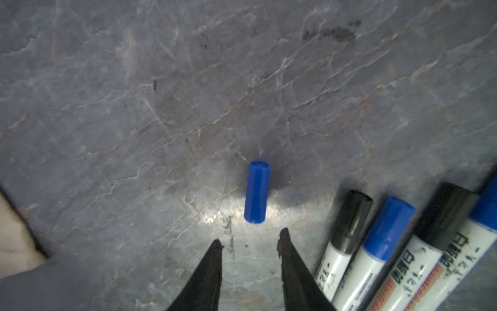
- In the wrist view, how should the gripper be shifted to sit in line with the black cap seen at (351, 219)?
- right by 59 millimetres / up by 8 millimetres
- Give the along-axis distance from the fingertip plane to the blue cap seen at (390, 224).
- ~9 millimetres
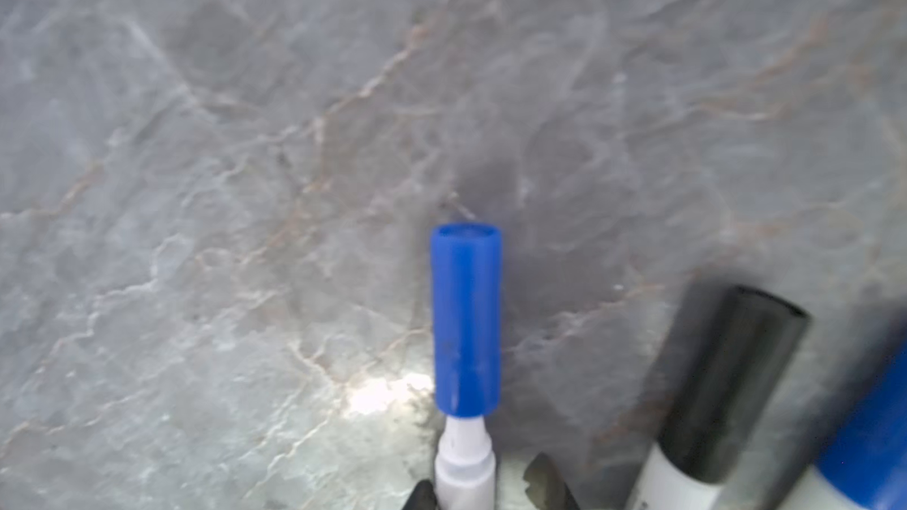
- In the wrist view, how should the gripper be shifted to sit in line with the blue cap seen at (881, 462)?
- right by 74 millimetres / up by 28 millimetres
